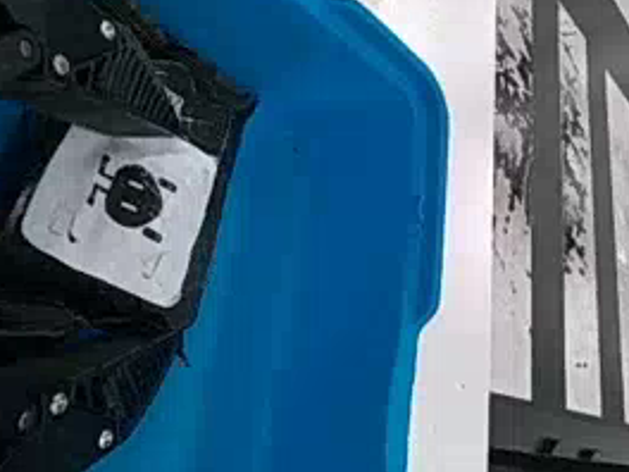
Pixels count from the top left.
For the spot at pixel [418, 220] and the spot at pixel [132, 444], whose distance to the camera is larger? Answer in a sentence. That's the spot at pixel [418, 220].
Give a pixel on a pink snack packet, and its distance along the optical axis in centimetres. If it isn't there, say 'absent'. absent
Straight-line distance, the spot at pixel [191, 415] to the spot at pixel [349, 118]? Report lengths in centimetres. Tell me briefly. Around 16 cm.
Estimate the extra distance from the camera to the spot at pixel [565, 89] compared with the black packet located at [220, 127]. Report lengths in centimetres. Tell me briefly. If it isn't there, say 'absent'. 252 cm.
